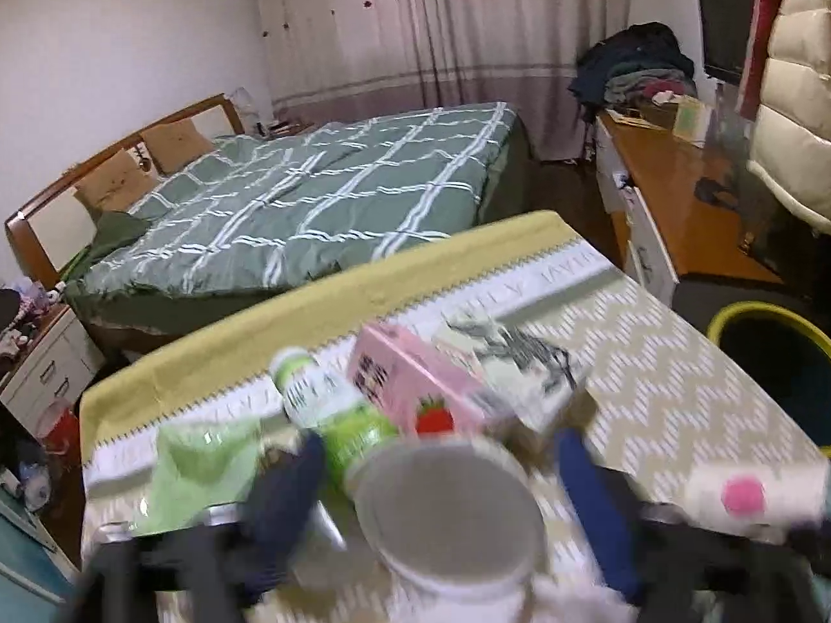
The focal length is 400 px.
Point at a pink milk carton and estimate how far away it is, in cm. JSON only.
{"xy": [417, 385], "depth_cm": 23.8}
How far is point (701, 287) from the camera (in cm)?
65.1
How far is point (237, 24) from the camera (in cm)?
214.5
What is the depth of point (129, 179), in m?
1.577
